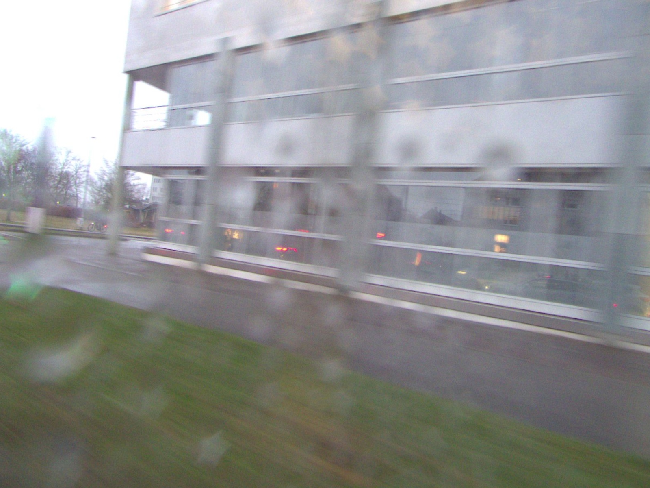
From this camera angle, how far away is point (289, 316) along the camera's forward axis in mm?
6756

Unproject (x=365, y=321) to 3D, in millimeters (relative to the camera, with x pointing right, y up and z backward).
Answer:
(718, -1307, -6957)

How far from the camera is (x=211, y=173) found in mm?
12744

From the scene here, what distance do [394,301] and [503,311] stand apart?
2351 millimetres

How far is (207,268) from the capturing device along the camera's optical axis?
12600 mm

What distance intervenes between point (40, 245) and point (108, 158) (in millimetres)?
43730

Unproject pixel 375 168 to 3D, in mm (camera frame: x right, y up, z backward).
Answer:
(1247, 1778, -9866)

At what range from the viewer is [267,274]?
11.3 meters

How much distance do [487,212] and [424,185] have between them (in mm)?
1539

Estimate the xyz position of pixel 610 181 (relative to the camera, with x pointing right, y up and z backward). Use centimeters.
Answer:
(533, 112, -738)

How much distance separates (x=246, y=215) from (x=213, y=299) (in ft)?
16.6

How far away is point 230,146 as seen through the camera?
497 inches

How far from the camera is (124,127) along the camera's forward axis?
15.8 meters

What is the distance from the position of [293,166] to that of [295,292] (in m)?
3.45

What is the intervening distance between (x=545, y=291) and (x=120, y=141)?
15404mm

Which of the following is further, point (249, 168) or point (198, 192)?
point (198, 192)

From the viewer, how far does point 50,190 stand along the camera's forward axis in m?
6.78

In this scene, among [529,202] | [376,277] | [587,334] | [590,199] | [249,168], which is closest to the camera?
[587,334]

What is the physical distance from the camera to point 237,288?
9791mm

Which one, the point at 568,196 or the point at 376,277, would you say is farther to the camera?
the point at 376,277

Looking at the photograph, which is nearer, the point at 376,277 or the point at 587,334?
the point at 587,334

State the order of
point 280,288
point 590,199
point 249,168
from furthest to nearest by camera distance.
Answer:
point 249,168, point 280,288, point 590,199

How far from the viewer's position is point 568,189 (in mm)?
7763
